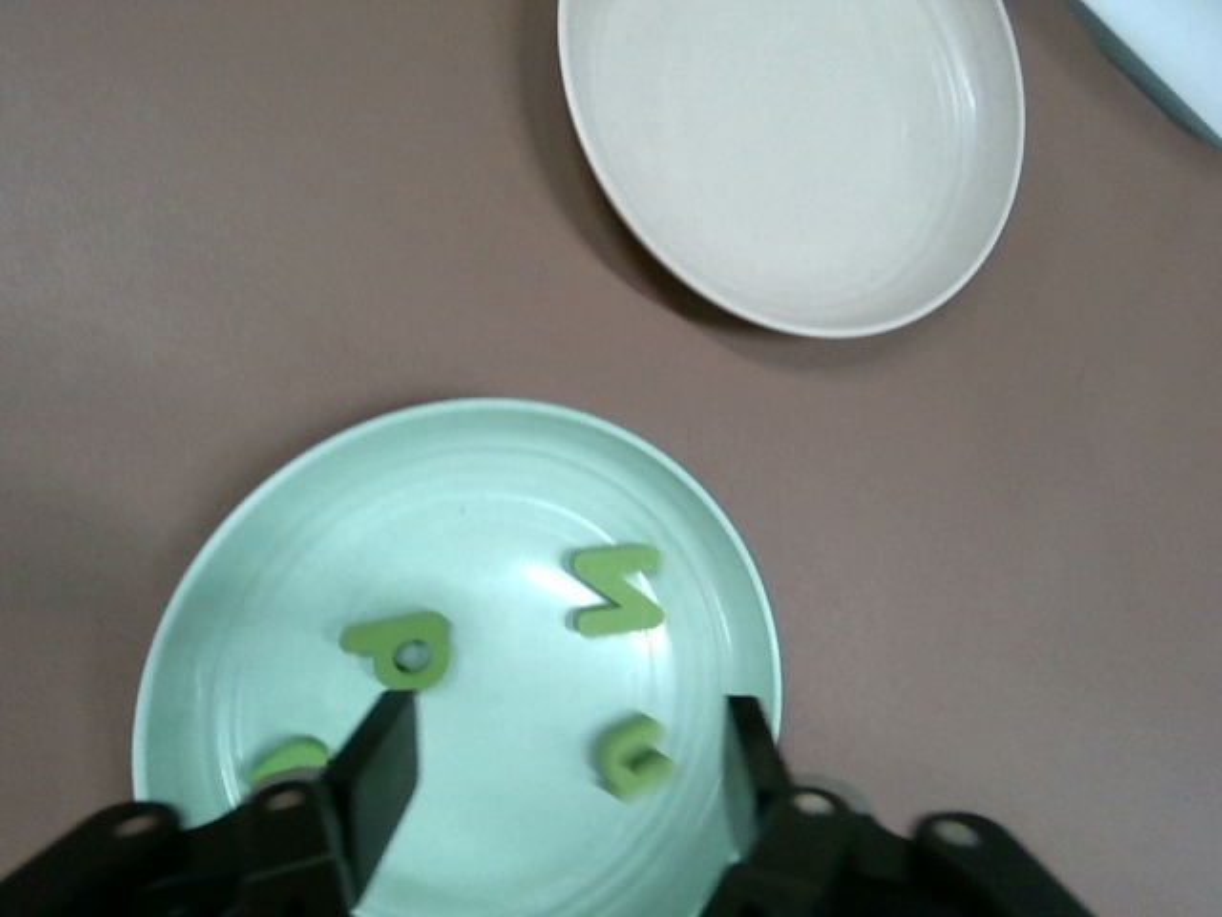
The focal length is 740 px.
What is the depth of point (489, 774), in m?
0.245
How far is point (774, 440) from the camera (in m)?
0.290
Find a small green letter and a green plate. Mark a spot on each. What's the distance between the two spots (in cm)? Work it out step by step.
Small green letter: at (631, 759), depth ≈ 25.8 cm
Green plate: at (499, 518), depth ≈ 24.8 cm
Difference in the image plane ≈ 9.6 cm
Depth difference = 25.8 - 24.8 = 1.0 cm
Distance = √(difference in the image plane² + depth difference²) = √(9.6² + 1.0²) = 9.7 cm
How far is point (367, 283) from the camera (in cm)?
24.4
